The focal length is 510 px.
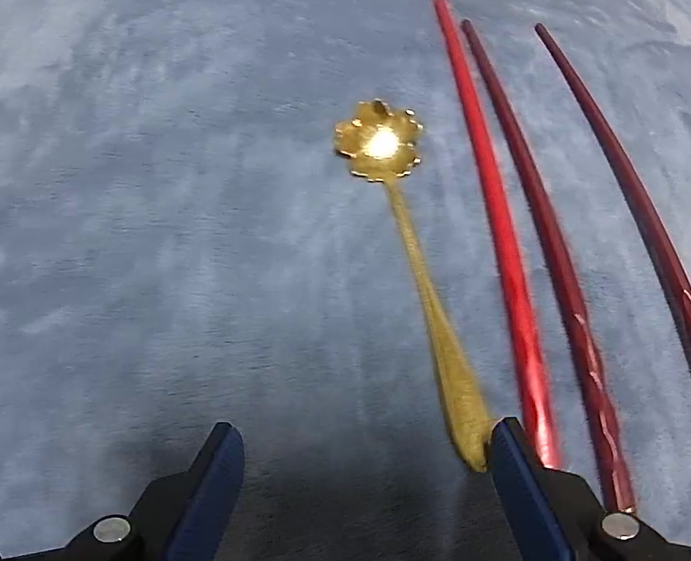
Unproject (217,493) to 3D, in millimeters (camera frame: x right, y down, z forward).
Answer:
(-26, 43, 95)

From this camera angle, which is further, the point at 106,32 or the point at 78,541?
the point at 106,32

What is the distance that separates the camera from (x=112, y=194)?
160mm

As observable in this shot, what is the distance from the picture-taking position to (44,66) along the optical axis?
0.19m

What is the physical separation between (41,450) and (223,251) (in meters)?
0.08

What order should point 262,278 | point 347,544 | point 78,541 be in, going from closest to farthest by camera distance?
point 78,541
point 347,544
point 262,278

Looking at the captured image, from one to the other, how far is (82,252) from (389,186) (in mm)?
103

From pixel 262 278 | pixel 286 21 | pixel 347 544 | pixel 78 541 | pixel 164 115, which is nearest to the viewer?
pixel 78 541

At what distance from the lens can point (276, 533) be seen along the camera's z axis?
0.387ft

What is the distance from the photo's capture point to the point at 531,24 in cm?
20.5

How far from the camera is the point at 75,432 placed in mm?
127

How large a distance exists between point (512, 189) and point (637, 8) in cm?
17.5

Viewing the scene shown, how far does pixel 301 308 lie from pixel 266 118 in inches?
2.91

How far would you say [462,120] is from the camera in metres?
0.17

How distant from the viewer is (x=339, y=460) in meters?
0.13

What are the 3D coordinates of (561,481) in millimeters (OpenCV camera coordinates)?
(41, 38, 85)

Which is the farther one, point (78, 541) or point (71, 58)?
point (71, 58)

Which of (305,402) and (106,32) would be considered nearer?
(305,402)

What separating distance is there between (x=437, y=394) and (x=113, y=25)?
0.21m

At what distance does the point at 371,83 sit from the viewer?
0.596 feet

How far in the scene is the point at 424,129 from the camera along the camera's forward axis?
0.17 meters

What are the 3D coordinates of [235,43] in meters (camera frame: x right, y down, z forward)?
(-0.046, -0.099, 0.192)

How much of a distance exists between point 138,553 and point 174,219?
0.11 meters
